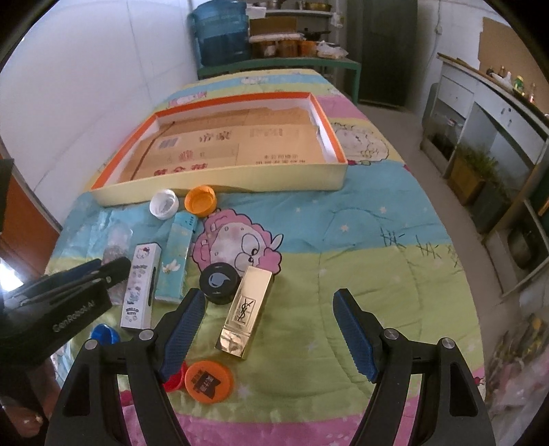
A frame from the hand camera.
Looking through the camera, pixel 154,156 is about 26.2 cm away.
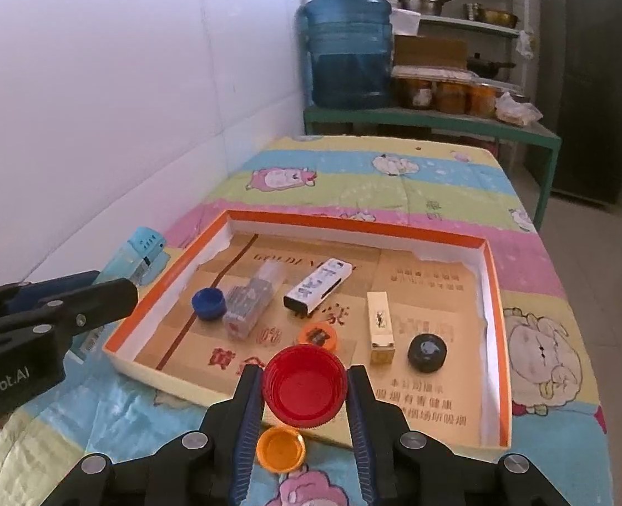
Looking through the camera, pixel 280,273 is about 31.4 cm away.
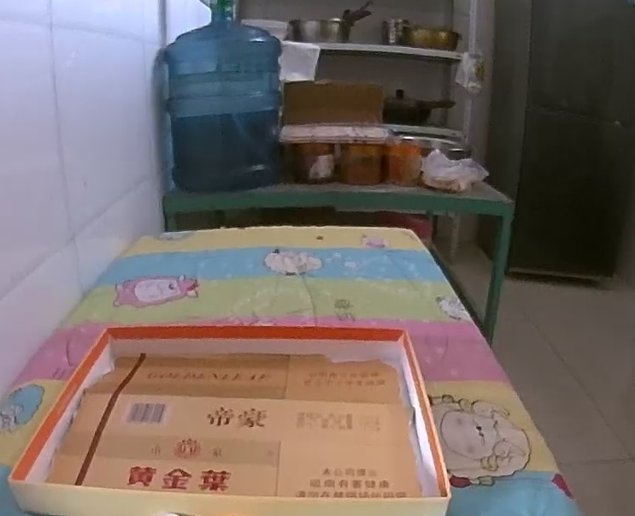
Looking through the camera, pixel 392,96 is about 236.5 cm away.
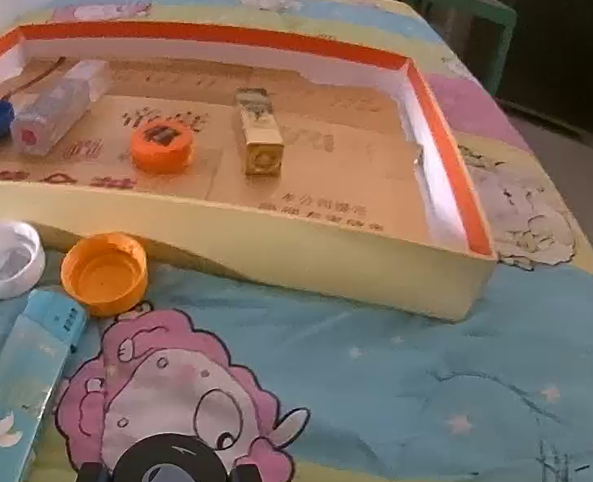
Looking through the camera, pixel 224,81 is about 33.1 cm away.
